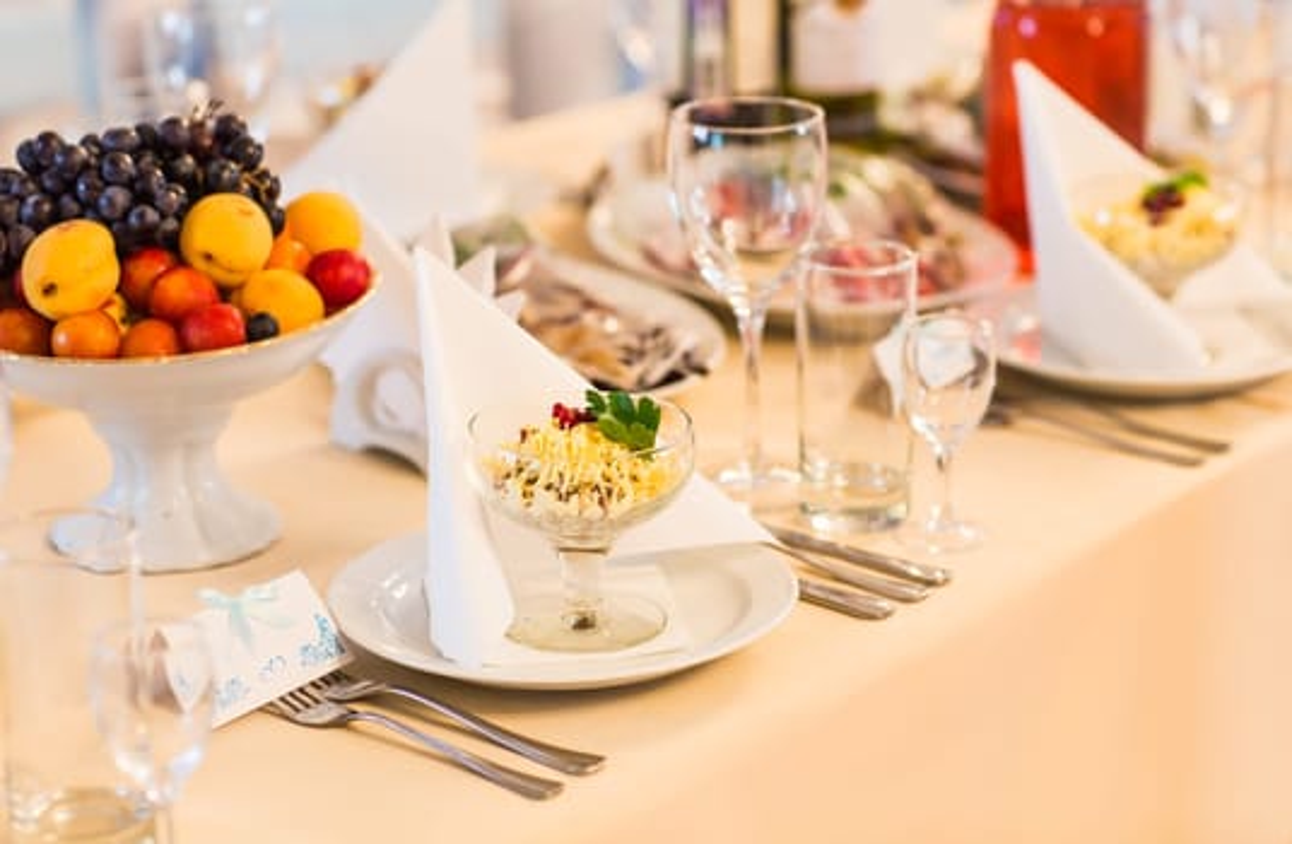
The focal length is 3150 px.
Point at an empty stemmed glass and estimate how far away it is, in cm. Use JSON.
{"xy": [746, 223], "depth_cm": 170.9}
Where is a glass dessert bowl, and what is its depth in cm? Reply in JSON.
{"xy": [582, 502], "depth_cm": 147.7}
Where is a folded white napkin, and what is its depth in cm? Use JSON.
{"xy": [497, 543], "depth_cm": 157.7}
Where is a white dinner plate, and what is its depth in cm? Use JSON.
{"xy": [695, 582], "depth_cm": 158.3}
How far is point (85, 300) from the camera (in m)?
1.571
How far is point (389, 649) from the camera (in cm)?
149.5
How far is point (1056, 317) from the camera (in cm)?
191.9
